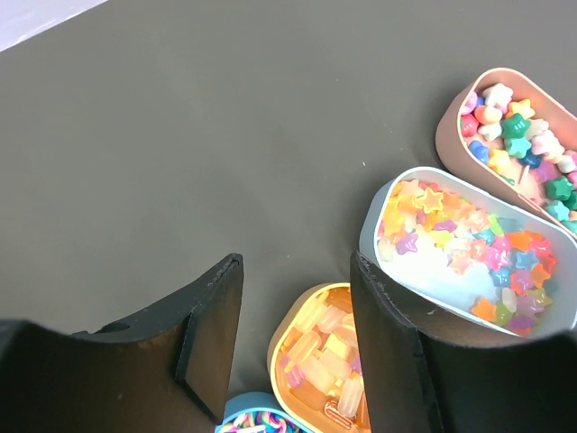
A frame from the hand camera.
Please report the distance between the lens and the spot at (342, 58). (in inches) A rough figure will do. around 13in
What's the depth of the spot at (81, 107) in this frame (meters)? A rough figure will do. around 0.28m
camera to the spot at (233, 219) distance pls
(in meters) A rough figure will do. around 0.29m
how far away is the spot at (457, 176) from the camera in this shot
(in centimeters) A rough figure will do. around 32cm
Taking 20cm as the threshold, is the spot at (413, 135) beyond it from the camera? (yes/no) yes
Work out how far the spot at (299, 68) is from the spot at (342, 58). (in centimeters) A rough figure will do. around 4cm
